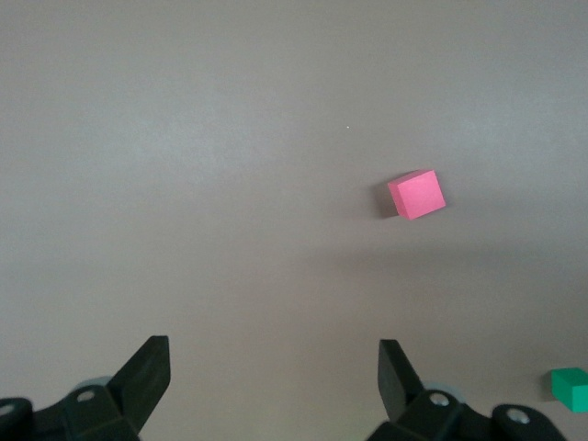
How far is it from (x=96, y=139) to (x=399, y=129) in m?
0.50

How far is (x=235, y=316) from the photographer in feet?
2.09

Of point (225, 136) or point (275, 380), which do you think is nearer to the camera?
point (225, 136)

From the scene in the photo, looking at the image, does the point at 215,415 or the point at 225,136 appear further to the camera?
the point at 215,415

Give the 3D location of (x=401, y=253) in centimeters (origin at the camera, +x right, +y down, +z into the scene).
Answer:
(18.0, 4.9, 61.4)

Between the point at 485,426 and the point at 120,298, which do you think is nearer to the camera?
the point at 485,426

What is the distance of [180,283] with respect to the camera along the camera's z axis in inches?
24.74

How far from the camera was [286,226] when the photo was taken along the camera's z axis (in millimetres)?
610

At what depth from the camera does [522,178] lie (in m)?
0.59

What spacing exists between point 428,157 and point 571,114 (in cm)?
24.0

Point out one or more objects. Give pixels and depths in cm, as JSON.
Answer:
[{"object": "pink cube", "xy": [416, 194], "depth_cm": 53.9}]

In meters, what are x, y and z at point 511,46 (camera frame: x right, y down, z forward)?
(0.340, -0.282, 0.559)

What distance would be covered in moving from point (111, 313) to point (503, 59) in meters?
0.79

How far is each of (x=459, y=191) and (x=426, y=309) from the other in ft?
0.70

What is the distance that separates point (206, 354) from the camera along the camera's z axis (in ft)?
2.13

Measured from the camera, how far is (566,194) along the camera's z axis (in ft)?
1.95

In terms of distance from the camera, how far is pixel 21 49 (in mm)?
570

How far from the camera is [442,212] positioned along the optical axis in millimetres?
602
